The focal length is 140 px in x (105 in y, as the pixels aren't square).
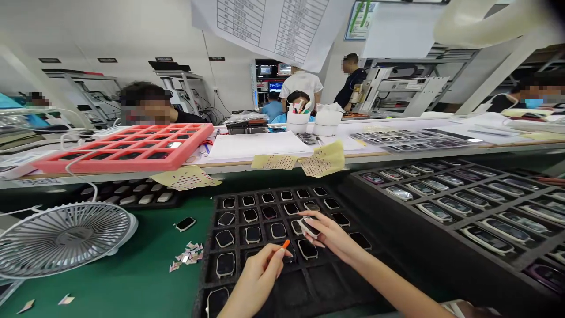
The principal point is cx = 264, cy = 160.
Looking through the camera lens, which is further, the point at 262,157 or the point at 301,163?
the point at 301,163

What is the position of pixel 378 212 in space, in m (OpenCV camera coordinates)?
(0.302, 0.184, 0.373)

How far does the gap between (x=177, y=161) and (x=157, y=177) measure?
100 millimetres

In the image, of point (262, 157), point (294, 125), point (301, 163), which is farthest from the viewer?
point (294, 125)

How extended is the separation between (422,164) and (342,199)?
31.4 cm

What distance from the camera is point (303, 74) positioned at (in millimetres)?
1688

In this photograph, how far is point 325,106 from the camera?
1.656ft

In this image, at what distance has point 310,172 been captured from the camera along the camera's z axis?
443 millimetres

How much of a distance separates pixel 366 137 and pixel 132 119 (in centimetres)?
116.3

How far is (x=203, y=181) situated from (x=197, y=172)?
4.6 cm

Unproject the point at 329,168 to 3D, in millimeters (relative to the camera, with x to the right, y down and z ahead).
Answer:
(205, 34, 440)

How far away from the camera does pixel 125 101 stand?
0.755m

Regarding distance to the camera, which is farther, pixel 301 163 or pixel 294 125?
pixel 294 125

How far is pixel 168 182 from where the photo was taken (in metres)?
0.403

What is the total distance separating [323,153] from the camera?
369 millimetres

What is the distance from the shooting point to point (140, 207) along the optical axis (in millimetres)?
495

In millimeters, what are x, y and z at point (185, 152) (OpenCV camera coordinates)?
(-219, -27, 388)

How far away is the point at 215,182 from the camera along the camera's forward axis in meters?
0.444

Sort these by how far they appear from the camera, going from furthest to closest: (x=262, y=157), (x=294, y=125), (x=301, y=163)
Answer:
(x=294, y=125) > (x=301, y=163) > (x=262, y=157)

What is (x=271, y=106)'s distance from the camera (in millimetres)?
2354

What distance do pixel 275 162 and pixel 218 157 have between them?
16.1cm

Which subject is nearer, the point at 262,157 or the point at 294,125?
the point at 262,157

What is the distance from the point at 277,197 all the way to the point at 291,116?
1.380ft
